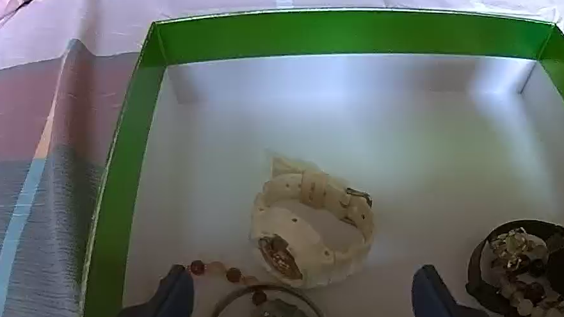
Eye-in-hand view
green-walled box (x, y): (x=122, y=172)
cream watch (x, y): (x=311, y=233)
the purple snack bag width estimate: Not in the image
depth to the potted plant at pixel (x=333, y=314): Potted plant not visible
